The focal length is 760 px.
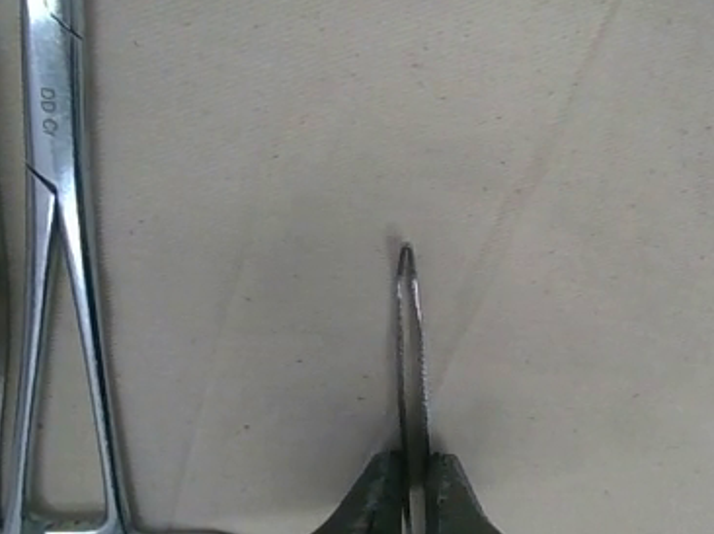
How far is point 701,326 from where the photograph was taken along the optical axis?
13.5cm

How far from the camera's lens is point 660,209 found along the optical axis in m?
0.126

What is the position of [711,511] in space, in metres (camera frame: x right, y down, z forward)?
(0.077, 0.053, 0.152)

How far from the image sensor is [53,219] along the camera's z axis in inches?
4.94

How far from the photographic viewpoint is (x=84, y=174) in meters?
0.123

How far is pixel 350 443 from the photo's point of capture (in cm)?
14.3

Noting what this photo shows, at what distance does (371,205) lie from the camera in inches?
4.92

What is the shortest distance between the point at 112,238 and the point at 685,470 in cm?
11.8

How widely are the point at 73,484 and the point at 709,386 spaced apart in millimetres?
122

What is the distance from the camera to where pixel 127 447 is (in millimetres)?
142

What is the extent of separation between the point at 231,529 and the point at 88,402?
0.037 metres

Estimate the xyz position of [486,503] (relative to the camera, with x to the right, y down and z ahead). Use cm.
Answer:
(2.6, 4.9, 15.0)

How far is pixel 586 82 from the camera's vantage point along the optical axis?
11.7cm

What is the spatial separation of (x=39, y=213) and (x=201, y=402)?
0.041m

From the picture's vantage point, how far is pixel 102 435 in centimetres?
14.0

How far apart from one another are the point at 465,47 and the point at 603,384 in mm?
67

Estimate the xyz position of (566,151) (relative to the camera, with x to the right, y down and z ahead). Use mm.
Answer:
(34, -19, 122)

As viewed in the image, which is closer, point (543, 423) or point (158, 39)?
point (158, 39)

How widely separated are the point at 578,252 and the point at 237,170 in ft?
0.190

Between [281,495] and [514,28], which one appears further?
[281,495]
